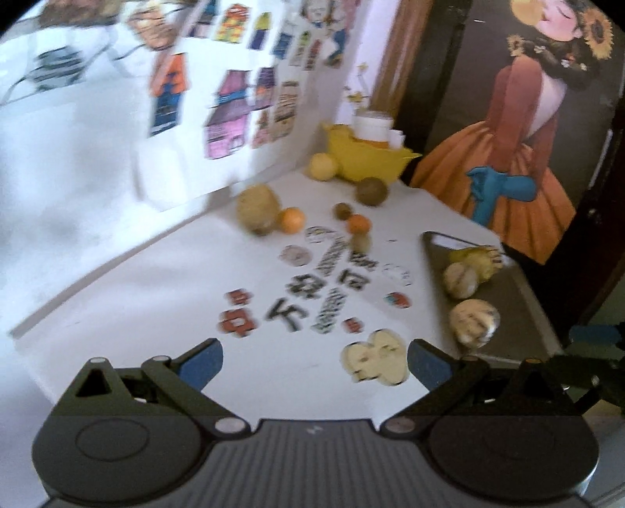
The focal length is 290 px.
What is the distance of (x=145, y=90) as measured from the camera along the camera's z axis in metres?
0.178

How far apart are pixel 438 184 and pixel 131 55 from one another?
91.2 centimetres

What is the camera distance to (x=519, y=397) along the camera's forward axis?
6.0 cm

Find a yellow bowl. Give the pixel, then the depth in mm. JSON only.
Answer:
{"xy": [367, 156], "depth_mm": 521}

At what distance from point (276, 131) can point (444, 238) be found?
1.085 feet

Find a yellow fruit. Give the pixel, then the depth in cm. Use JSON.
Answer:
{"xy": [322, 166], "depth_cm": 53.3}

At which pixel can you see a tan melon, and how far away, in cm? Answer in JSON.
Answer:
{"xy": [257, 209], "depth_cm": 32.2}

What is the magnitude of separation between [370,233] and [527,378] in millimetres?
368

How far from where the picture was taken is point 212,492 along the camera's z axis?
0.037 metres

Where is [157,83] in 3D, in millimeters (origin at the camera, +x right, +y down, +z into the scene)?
(-136, -162, 184)

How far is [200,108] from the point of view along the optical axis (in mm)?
250

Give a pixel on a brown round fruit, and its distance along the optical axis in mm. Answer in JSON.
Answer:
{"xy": [372, 190], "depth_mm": 497}

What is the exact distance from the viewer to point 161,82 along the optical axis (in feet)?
0.614

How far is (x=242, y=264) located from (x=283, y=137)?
261 millimetres

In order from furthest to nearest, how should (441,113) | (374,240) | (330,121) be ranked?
(441,113), (330,121), (374,240)

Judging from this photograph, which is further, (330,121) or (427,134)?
(427,134)

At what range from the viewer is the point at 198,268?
27.1 centimetres

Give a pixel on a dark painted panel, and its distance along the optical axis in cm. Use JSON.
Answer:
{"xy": [527, 117], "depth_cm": 62.0}

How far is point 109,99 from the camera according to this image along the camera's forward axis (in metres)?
0.152

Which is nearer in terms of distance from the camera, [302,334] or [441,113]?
[302,334]

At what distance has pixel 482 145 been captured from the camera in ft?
2.409

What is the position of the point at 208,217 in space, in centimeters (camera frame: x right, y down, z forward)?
(-13.5, -6.8, 34.5)
